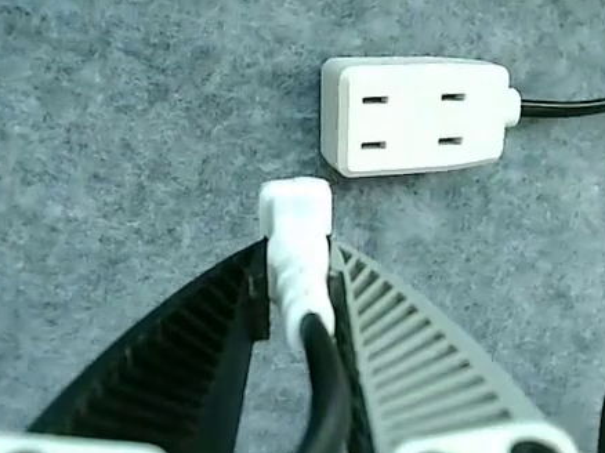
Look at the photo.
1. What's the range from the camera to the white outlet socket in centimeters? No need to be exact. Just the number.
17
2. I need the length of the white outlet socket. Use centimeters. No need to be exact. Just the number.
6
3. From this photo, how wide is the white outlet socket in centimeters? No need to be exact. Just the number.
3
